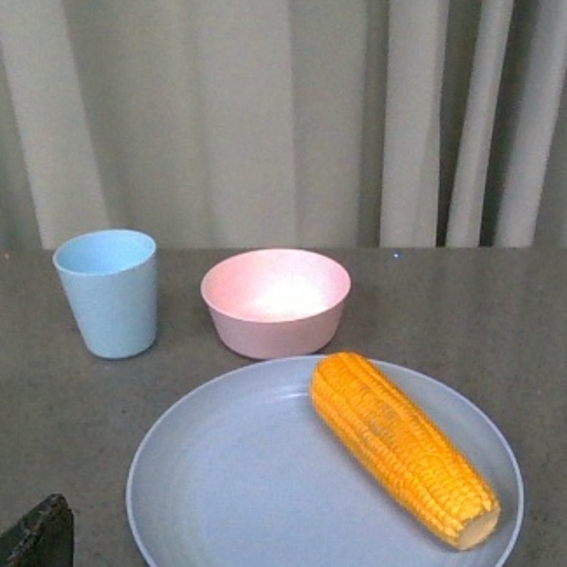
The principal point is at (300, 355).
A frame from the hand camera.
(1) Give me the position of the corn, taking the gripper's closed fingertip point as the reference, in mm along the camera axes (x right, y down, z forward).
Solution: (39, 19, 310)
